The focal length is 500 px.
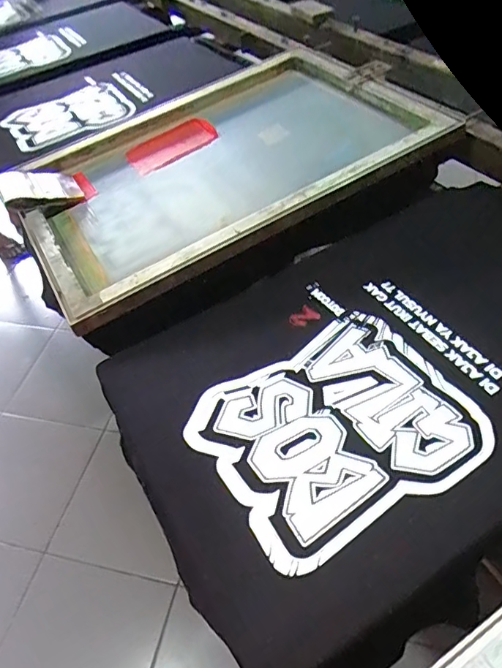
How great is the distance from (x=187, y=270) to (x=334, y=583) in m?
0.425

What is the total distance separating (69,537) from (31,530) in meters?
0.114

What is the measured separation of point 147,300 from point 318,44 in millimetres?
776

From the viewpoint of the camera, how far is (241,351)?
603 mm

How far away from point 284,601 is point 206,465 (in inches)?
5.89

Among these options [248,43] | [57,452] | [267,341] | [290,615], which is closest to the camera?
[290,615]

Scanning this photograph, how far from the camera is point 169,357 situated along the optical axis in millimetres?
610

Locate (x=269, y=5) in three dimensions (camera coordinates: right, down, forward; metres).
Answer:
(0.047, -0.827, 1.261)

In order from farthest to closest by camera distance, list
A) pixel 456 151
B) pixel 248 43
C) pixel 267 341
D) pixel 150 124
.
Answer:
pixel 248 43 → pixel 150 124 → pixel 456 151 → pixel 267 341

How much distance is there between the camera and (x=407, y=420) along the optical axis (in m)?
0.524

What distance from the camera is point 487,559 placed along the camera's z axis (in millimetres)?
436

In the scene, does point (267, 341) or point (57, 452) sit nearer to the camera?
point (267, 341)

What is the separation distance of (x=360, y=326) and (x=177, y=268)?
255 mm

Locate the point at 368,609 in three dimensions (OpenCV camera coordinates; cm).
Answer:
(9.6, 22.7, 41.1)

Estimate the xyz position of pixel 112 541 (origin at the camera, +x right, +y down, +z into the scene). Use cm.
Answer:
(-39.7, 59.4, 143.6)

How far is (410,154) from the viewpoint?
76.0cm

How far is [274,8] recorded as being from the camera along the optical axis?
1.237m

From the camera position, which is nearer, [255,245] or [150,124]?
[255,245]

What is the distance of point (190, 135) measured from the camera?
3.037ft

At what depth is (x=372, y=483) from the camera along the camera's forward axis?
48.4 cm

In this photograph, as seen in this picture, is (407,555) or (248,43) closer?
(407,555)

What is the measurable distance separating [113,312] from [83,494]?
1.031 metres

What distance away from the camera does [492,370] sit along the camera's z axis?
550 mm
